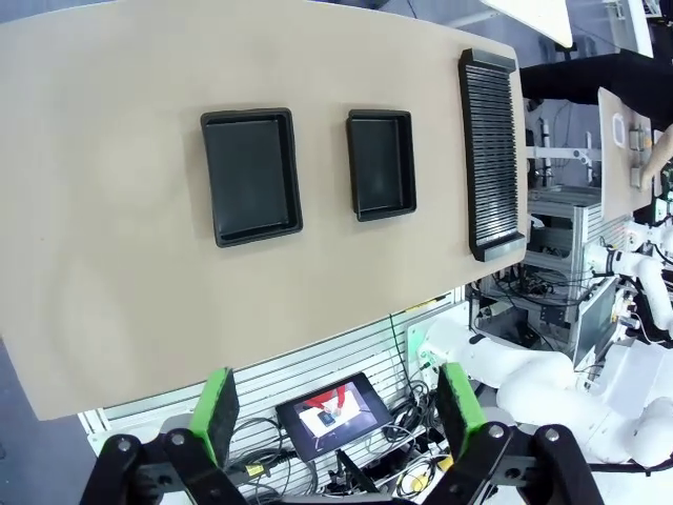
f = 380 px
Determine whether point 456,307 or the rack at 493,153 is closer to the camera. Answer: rack at 493,153
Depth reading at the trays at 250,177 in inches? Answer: 21.9
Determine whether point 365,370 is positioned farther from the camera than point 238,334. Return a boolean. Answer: True
